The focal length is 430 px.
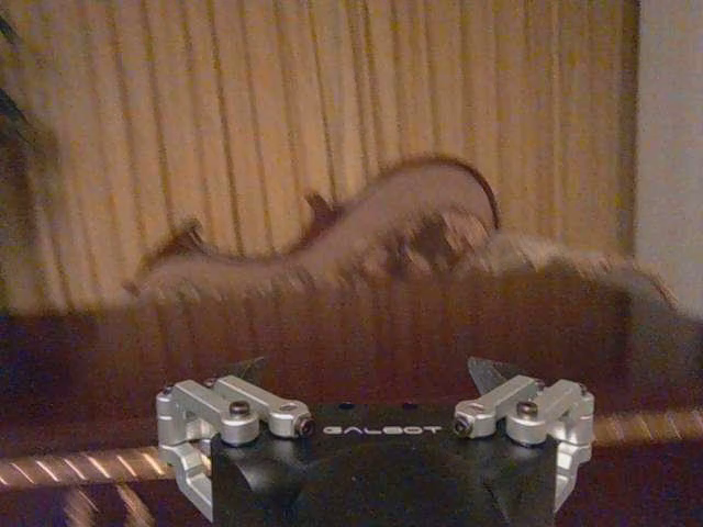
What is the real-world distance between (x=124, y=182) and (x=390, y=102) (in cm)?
155.5

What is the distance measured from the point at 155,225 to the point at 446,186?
5.425 feet

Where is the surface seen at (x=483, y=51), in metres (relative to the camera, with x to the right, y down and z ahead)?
(0.742, -1.169, 2.311)

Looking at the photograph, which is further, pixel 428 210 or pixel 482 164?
pixel 482 164

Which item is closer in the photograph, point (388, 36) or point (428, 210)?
point (428, 210)

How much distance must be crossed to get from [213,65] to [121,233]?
42.63 inches

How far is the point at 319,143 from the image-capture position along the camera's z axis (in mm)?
2362

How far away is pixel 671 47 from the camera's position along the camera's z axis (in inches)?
68.89

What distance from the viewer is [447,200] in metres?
1.848

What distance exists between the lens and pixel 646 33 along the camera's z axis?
188.8 centimetres

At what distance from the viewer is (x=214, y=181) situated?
7.922 ft

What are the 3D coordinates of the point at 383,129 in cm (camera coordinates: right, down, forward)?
(20.4, -75.7, 236.0)

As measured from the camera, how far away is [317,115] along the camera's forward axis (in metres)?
2.340

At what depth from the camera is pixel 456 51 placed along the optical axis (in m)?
2.312

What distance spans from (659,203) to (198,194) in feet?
7.547

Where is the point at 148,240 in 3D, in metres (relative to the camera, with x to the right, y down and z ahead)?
(-1.150, -0.148, 2.485)

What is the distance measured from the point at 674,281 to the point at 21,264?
3.365m

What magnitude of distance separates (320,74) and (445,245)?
1277 millimetres

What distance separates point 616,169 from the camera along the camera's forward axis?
241.4 centimetres

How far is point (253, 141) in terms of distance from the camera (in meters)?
2.378

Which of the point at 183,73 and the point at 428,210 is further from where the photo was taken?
the point at 183,73
